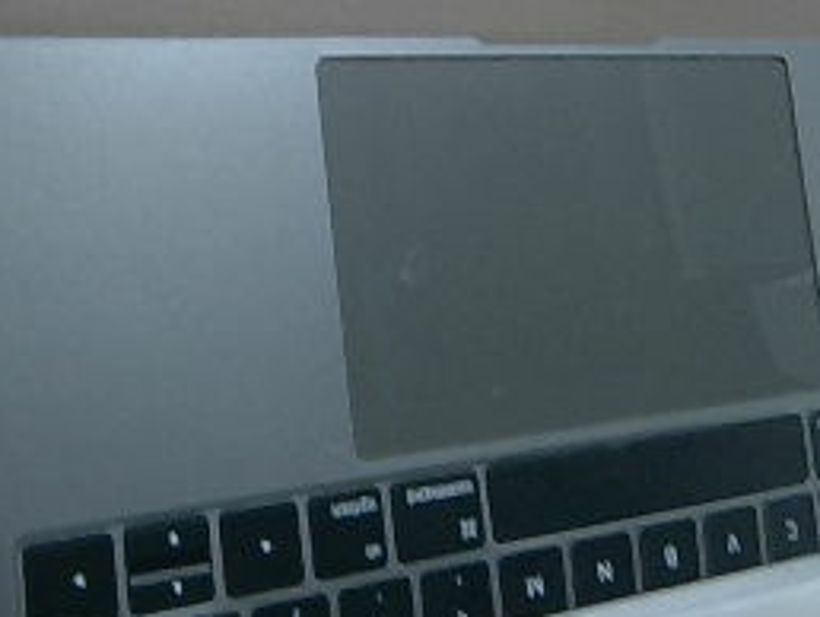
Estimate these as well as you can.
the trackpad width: 85 millimetres
